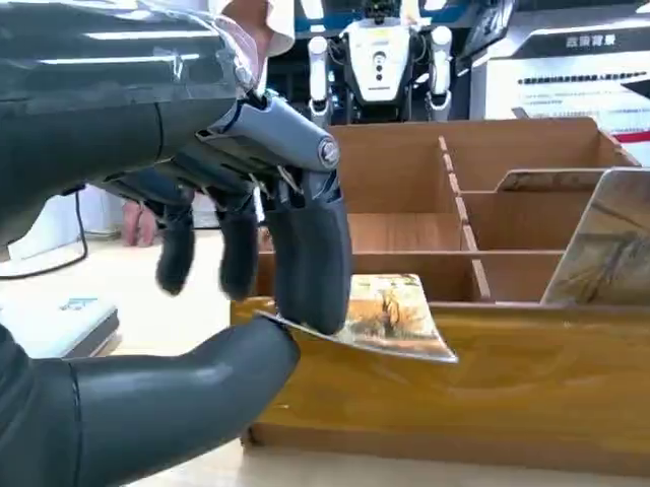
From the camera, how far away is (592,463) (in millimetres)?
180

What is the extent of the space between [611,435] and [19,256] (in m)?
0.588

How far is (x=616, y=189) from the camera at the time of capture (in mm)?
142

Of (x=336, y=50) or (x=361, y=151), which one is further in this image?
(x=336, y=50)

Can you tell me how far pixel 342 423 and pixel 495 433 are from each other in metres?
0.060

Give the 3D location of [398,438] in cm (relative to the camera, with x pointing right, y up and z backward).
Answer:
(3.0, -8.1, -18.4)

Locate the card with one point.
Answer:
(391,316)

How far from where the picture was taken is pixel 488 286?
0.593 feet

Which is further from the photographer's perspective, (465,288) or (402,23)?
(402,23)

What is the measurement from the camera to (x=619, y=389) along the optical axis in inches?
6.68

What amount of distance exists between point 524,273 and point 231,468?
0.489ft

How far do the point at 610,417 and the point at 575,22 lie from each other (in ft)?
19.912

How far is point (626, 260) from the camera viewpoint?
160mm

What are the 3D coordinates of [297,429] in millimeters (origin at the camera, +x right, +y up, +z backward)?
(-12, -80, -189)

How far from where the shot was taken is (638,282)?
166mm

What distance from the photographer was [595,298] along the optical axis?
0.173 meters

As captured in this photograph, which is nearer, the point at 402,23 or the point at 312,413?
the point at 312,413

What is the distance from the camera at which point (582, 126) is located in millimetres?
291
